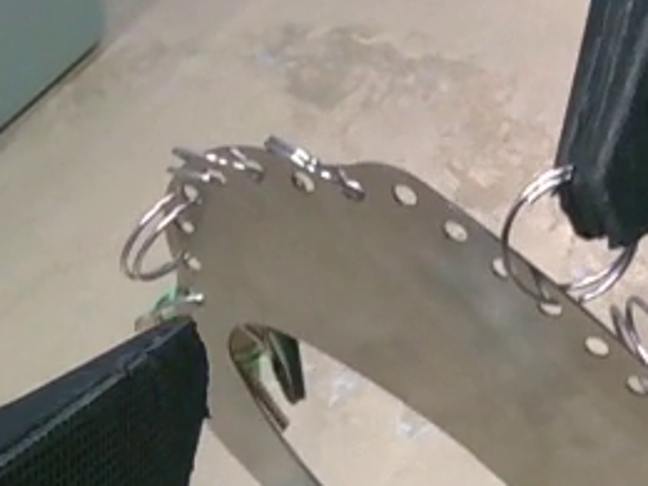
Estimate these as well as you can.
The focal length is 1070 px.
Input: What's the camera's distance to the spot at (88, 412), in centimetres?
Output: 11.1 cm
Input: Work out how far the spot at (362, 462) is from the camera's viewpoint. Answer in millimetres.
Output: 478 mm
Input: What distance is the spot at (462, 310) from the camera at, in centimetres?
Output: 17.2 cm
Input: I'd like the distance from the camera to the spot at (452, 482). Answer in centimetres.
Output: 46.6 cm
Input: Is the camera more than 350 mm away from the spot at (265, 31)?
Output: yes
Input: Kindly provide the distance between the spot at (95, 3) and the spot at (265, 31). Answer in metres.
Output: 0.103 m
